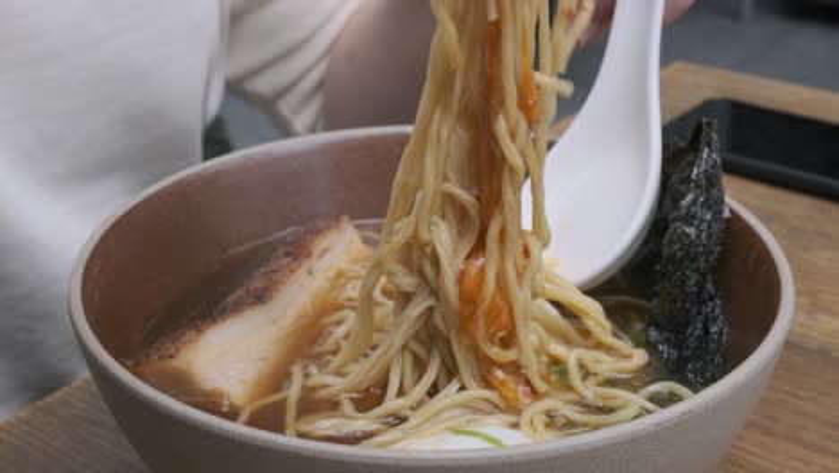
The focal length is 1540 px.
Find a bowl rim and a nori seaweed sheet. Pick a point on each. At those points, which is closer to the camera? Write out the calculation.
Bowl rim: at (386, 454), depth: about 37.2 cm
Nori seaweed sheet: at (687, 262), depth: about 47.7 cm
Comparison: 37.2 < 47.7
Closer to the camera: bowl rim
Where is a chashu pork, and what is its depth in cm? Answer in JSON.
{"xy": [257, 326], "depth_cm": 48.9}
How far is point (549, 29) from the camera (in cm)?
45.1
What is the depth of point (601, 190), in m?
0.53
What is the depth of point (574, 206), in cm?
53.0
